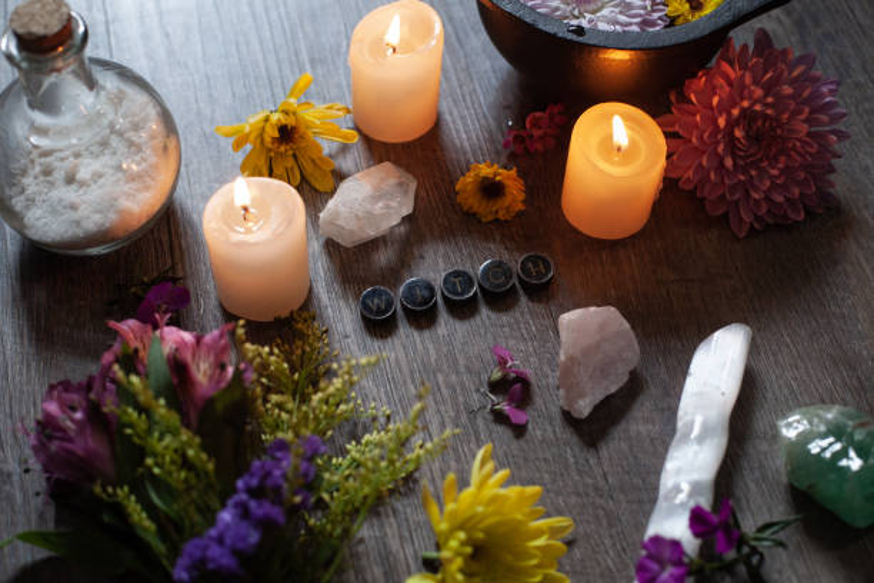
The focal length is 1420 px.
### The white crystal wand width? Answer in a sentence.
The breadth of the white crystal wand is about 0.018 m.

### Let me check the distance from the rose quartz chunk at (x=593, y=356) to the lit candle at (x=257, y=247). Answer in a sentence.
The distance separating the rose quartz chunk at (x=593, y=356) and the lit candle at (x=257, y=247) is roughly 0.131 m.

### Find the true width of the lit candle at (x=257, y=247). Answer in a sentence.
To fit around the lit candle at (x=257, y=247), the fingers should spread 0.036 m.

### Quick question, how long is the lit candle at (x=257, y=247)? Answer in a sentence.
The estimate for the length of the lit candle at (x=257, y=247) is 0.053 m.

